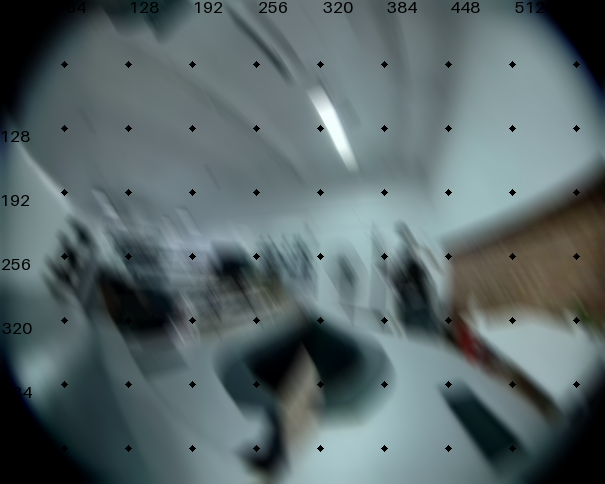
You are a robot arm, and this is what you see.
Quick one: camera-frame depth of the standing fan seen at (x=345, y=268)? ~2.52 m
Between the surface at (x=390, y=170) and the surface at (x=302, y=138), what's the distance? ~1.92 m
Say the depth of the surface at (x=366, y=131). ~1.95 m
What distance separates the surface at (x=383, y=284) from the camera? ~2.29 m
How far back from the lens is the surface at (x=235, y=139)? ~2.39 m
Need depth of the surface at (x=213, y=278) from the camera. ~2.16 m
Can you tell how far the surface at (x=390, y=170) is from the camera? ~2.58 m
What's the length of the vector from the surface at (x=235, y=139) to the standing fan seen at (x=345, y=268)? ~3.39 m
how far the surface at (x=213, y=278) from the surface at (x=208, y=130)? ~2.84 m
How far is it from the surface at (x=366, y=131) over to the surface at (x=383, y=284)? ~2.64 m
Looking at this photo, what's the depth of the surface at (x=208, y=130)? ~2.05 m
